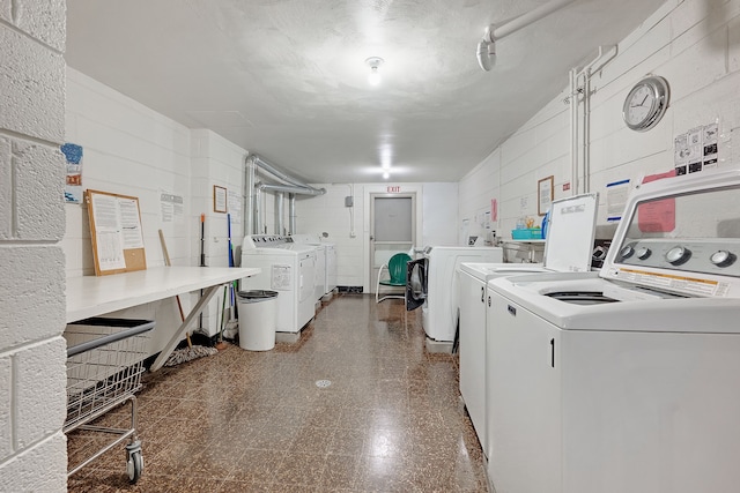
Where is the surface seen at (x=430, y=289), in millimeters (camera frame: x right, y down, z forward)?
(578, 407, 3137)

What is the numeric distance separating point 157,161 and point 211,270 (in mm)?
1197

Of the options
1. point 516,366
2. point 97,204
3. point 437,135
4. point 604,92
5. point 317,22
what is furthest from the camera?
point 437,135

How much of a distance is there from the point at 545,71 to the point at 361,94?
123 centimetres

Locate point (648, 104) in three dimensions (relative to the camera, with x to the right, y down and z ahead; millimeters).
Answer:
(1338, -684, 1585)

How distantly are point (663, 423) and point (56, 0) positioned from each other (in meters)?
1.51

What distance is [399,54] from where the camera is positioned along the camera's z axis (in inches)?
75.4

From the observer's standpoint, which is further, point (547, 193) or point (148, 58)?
point (547, 193)

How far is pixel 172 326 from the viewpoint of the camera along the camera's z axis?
2967 mm

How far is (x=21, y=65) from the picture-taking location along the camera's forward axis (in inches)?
21.8

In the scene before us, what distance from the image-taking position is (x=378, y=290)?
6102 millimetres

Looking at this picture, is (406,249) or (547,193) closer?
(547,193)

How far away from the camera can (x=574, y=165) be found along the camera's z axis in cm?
219

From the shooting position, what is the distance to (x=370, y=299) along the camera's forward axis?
18.8ft

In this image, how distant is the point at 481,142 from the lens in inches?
146

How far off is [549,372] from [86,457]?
6.94 ft

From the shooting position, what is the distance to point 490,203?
13.7 feet

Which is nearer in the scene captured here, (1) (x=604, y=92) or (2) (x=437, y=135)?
(1) (x=604, y=92)

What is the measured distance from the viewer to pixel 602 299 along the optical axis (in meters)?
1.22

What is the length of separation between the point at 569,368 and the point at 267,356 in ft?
9.11

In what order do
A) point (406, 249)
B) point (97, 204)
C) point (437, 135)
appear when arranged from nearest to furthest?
point (97, 204) → point (437, 135) → point (406, 249)

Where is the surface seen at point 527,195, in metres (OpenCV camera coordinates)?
(1.44, -0.47, 3.02)

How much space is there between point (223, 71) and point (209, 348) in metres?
2.38
